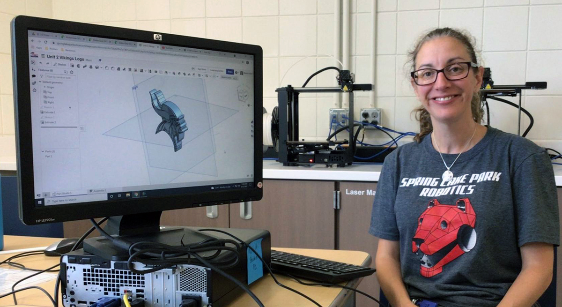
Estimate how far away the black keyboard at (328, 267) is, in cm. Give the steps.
Edges: (270, 256), (372, 274)
True size ≈ 20.6 cm
Size in the image = √((372 - 270)² + (274 - 256)²) = 104 px
Focal length ≈ 470 px
Distance = focal length · true size / size in the image = 470 · 20.6 / 104 = 93.1 cm
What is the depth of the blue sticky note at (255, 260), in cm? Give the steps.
Edges: (254, 240), (255, 281)
True size ≈ 7.6 cm
Size in the image = √((255 - 254)² + (281 - 240)²) = 41 px
Distance = focal length · true size / size in the image = 470 · 7.6 / 41 = 87.1 cm
